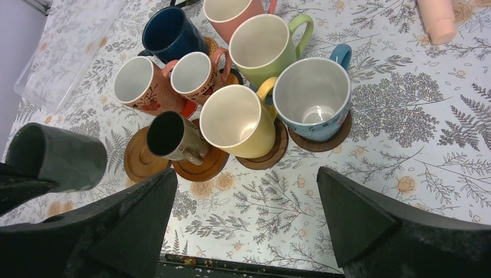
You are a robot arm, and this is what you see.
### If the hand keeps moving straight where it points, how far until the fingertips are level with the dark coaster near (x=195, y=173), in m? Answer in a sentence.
Moving straight along its axis, the tool tip reaches the level of the dark coaster near (x=195, y=173) after 0.141 m.

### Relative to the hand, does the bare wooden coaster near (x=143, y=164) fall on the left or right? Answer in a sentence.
Relative to my fingers, the bare wooden coaster near (x=143, y=164) is on my left.

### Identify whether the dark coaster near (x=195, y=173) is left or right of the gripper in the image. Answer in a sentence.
The lateral correction needed for the dark coaster near (x=195, y=173) is to the left.

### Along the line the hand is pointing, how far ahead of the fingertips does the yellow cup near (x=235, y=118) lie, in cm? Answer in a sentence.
The forward distance from the fingertips along the approach axis to the yellow cup near (x=235, y=118) is 17.6 cm.

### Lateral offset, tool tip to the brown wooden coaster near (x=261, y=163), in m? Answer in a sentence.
To be in line with the brown wooden coaster near (x=261, y=163), the fingertips should slide 0.021 m right.

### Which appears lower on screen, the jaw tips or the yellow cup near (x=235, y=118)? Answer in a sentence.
In the camera image, the jaw tips appear lower than the yellow cup near (x=235, y=118).

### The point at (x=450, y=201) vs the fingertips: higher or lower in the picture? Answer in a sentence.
In the picture, the point at (x=450, y=201) appears lower than the fingertips.

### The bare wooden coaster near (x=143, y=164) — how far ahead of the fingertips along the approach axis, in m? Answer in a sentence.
The forward offset of the bare wooden coaster near (x=143, y=164) from the gripper's fingertips along the tool axis is 0.179 m.

